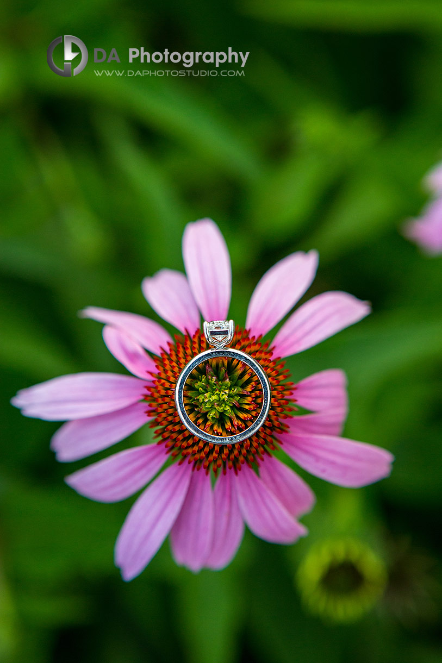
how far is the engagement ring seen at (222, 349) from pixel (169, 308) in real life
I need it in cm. about 2 cm
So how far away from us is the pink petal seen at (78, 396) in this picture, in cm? about 19 cm
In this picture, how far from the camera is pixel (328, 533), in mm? about 271 mm
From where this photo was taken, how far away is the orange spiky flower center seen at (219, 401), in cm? about 19 cm
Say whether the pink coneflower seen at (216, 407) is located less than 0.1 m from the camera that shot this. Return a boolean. false
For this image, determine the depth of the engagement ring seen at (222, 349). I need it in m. about 0.19 m
